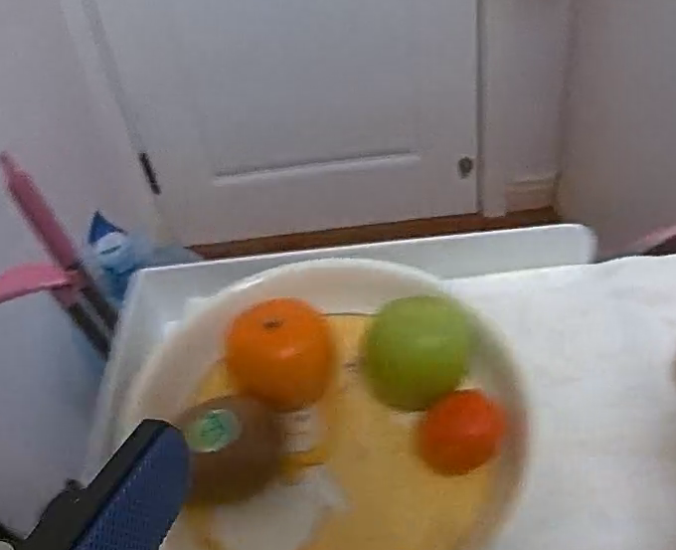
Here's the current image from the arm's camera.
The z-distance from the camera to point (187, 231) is 149.0 cm.
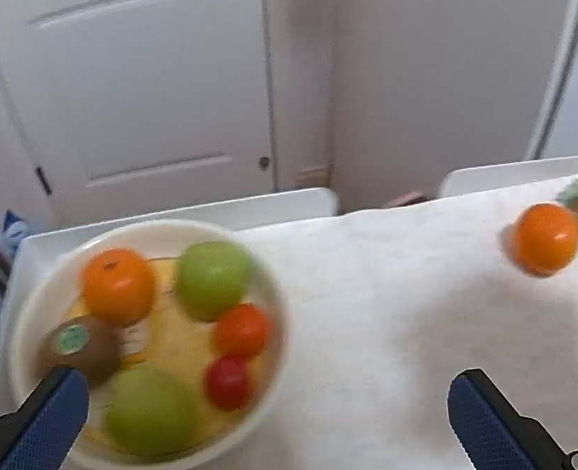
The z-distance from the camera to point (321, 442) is 24.5 cm.
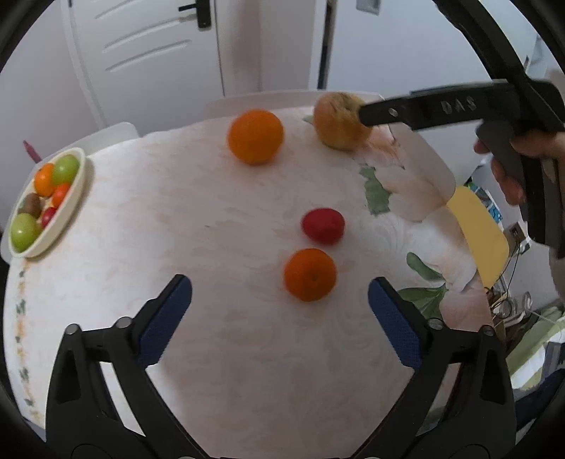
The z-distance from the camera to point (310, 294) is 13.3 cm.
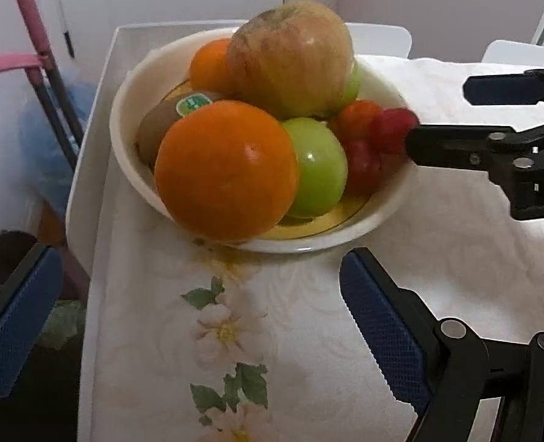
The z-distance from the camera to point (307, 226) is 21.7 cm.
